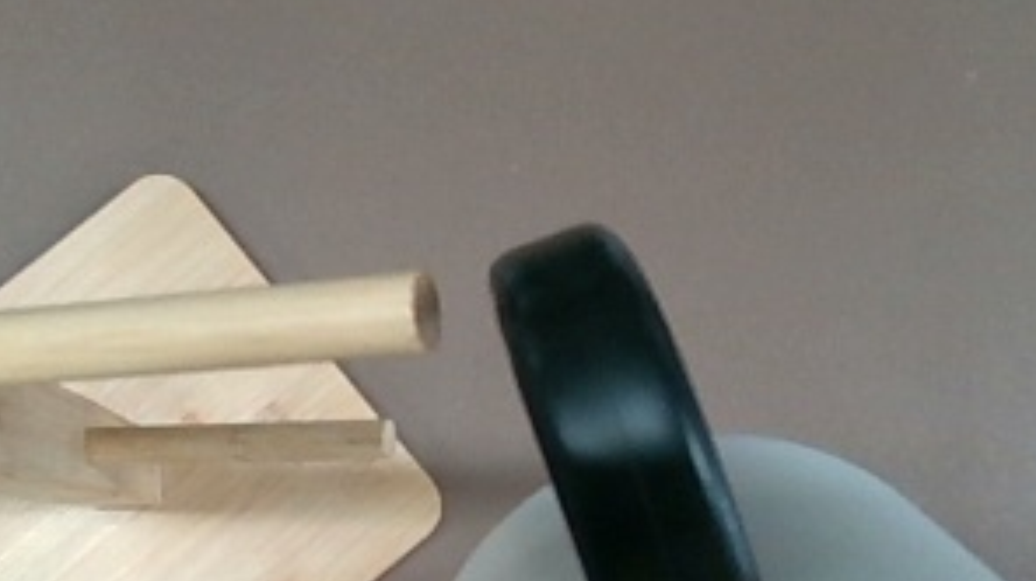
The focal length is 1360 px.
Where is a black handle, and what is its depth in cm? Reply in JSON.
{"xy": [617, 428], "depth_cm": 13.1}
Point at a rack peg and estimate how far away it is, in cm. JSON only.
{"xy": [131, 337], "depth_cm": 16.2}
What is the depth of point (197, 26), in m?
0.490
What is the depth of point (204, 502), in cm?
47.2
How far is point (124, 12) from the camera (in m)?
0.488
